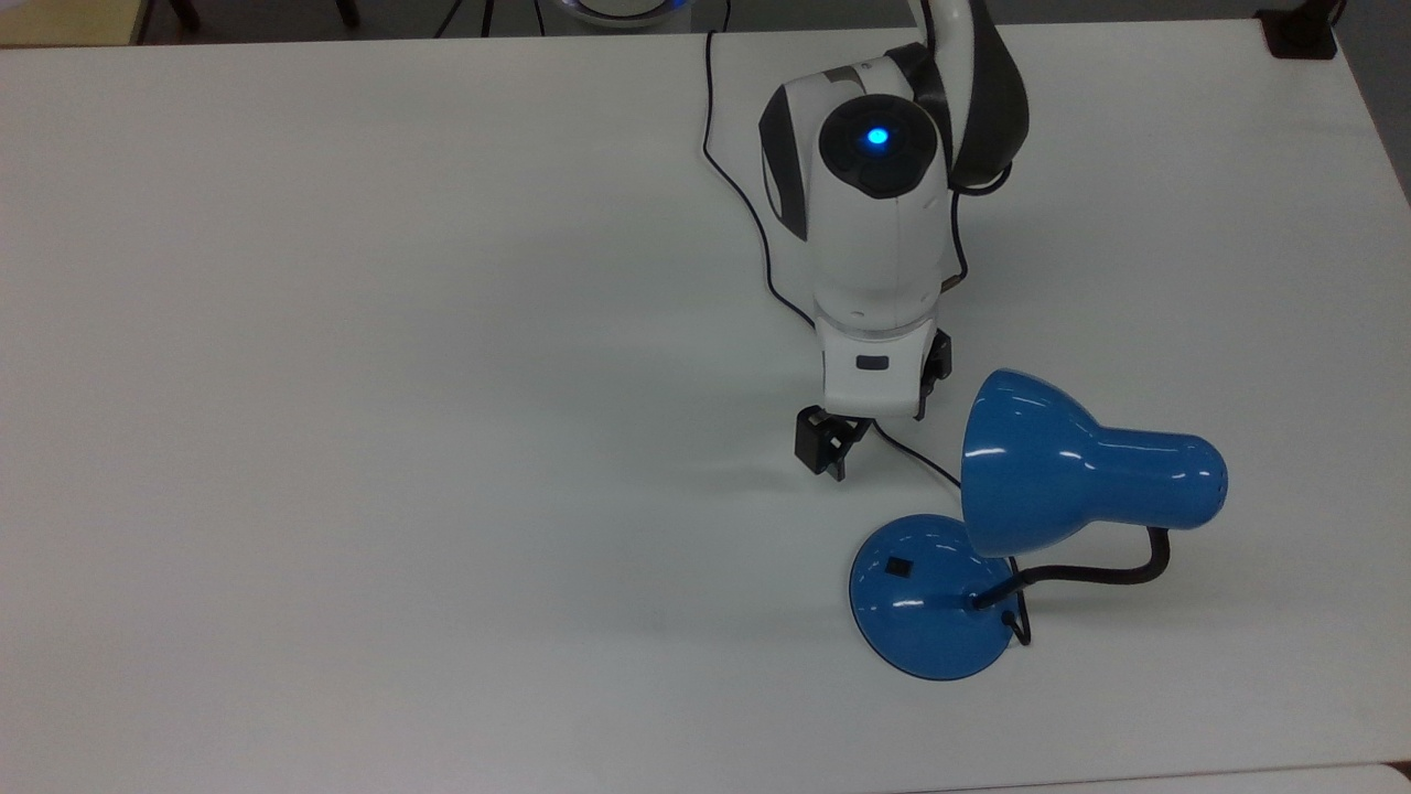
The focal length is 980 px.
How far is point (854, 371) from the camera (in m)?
0.661
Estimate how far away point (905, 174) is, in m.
0.563
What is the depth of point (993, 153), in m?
0.658
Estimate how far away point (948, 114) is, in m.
0.640
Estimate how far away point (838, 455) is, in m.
0.801
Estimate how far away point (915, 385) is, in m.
0.653
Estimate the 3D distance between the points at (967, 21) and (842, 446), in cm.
32.8
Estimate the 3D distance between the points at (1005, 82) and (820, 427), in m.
0.277
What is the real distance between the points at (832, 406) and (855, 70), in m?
0.225
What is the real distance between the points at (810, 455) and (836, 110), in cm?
30.3
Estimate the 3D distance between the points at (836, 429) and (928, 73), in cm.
28.7
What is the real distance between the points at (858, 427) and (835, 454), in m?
0.033
